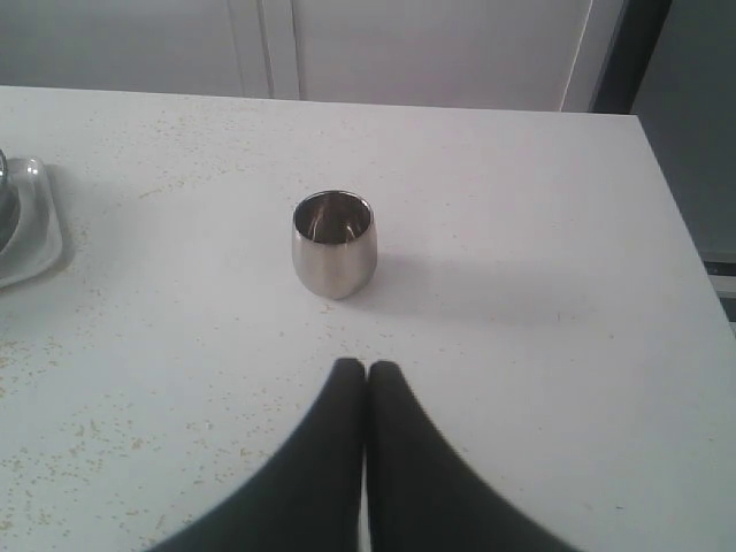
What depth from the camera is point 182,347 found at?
472 millimetres

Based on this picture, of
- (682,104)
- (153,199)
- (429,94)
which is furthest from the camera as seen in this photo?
(429,94)

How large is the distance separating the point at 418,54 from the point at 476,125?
1.680ft

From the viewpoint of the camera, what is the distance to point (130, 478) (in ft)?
1.304

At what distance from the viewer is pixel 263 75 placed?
1188mm

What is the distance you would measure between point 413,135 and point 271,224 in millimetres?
214

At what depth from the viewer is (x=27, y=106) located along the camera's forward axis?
729 mm

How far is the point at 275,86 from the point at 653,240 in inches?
34.62

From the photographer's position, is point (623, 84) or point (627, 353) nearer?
point (627, 353)

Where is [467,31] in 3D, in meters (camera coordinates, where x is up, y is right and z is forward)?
(0.427, 0.194, 1.096)

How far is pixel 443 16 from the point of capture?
42.49 inches

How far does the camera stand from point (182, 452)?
16.13 inches

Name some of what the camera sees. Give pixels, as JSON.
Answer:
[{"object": "small steel cup", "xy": [335, 244]}]

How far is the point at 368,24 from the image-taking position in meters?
1.100

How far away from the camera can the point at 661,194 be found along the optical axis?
0.593 meters

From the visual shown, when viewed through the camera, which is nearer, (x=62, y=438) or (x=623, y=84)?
(x=62, y=438)

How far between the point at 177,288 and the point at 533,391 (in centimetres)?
31.8

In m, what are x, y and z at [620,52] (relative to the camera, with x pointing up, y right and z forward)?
(0.375, 0.472, 1.065)
